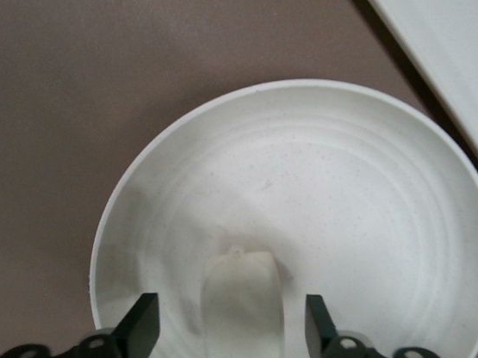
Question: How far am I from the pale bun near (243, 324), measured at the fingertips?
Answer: 0.017 metres

